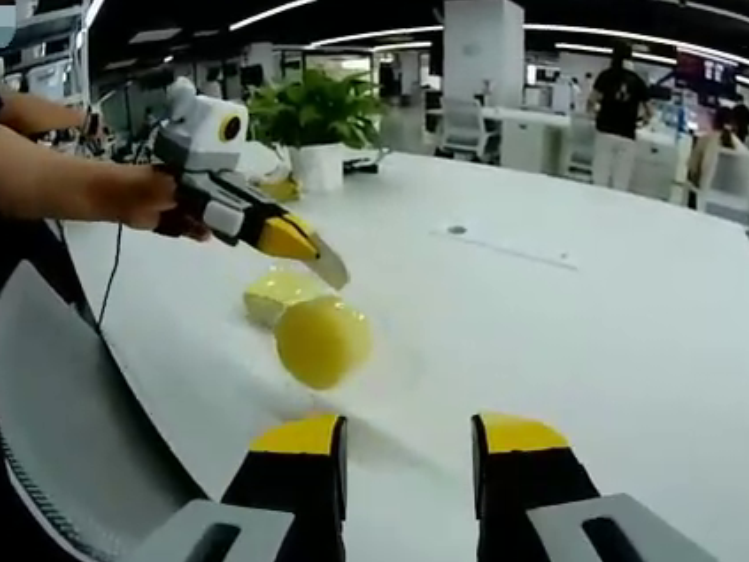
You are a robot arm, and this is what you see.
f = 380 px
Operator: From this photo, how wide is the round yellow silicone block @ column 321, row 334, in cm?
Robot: Best guess: 7.2 cm.
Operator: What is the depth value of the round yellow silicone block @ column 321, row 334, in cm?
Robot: 27.9 cm from the camera.
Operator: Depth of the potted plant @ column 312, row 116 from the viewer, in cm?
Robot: The camera is 82.9 cm from the potted plant @ column 312, row 116.
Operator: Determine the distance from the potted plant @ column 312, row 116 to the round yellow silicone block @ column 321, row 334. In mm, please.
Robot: Best guess: 691 mm.
